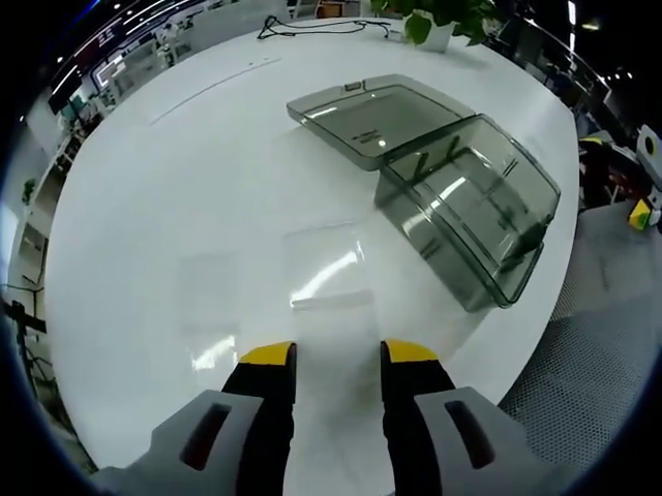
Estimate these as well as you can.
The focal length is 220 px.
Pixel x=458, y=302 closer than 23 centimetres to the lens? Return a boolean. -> True
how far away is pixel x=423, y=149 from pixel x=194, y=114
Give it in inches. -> About 12.3 inches
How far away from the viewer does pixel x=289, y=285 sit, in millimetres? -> About 137 millimetres
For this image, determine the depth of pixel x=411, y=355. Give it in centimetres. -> About 8.8 centimetres
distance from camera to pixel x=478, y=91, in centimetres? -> About 27.9 centimetres
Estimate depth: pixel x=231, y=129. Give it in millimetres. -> About 202 millimetres
